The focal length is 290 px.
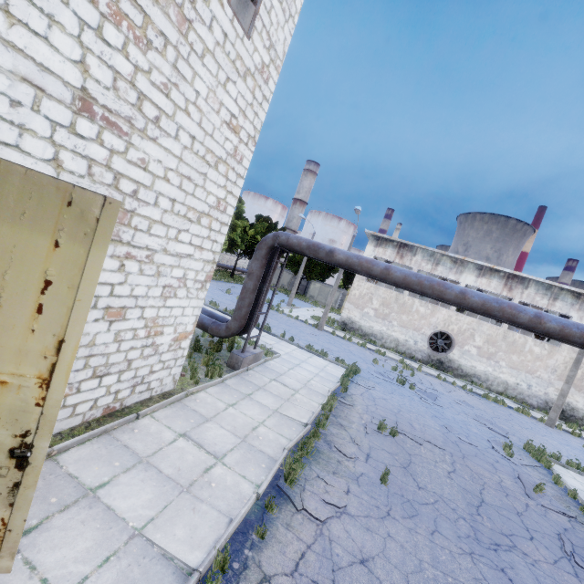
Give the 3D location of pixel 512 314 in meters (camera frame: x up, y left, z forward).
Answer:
(-0.61, -6.03, 7.98)

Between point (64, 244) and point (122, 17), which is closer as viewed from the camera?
point (64, 244)

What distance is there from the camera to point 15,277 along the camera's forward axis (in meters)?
2.48

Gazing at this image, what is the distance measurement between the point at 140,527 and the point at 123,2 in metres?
7.29

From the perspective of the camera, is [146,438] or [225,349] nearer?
[146,438]

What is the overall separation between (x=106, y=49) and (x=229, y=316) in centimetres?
1552

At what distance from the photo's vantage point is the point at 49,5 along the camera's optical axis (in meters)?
3.32

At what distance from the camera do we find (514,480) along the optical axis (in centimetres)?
984

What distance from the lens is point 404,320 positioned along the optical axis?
27.0 meters

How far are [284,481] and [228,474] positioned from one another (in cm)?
115

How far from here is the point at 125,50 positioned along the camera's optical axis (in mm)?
4156

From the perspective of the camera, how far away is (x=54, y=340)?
2656 mm

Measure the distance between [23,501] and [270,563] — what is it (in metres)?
3.38

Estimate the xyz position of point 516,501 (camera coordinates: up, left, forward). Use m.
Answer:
(-6.14, -6.59, 8.55)

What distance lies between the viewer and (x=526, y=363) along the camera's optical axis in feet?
78.0

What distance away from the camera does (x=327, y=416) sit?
9.40m

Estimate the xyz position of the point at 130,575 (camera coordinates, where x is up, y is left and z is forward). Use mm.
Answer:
(-3489, 1994, 3596)

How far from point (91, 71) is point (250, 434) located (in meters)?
7.47

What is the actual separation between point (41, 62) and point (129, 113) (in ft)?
3.81

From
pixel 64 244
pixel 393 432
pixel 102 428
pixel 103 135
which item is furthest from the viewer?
pixel 393 432

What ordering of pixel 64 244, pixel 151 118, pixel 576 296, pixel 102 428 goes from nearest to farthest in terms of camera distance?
pixel 64 244, pixel 151 118, pixel 102 428, pixel 576 296

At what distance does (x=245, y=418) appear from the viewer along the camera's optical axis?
788 cm

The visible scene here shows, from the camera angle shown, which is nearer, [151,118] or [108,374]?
[151,118]
